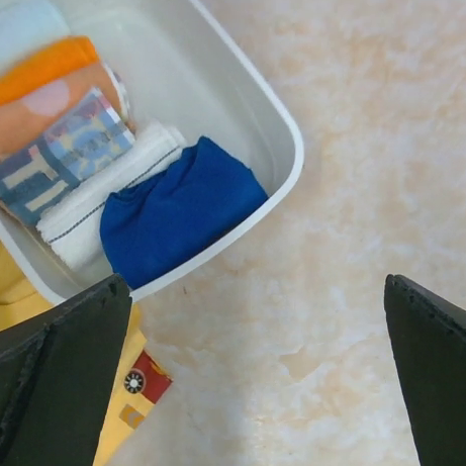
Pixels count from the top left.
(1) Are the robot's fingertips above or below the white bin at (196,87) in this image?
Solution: below
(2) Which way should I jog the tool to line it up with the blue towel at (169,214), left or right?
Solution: left
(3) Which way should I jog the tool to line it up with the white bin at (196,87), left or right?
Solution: left
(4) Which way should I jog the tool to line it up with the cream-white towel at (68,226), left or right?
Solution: left
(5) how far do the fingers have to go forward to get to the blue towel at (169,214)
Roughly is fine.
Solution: approximately 18 cm
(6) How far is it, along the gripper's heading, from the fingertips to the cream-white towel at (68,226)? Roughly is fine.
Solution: approximately 18 cm
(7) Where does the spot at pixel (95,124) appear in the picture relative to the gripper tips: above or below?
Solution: above
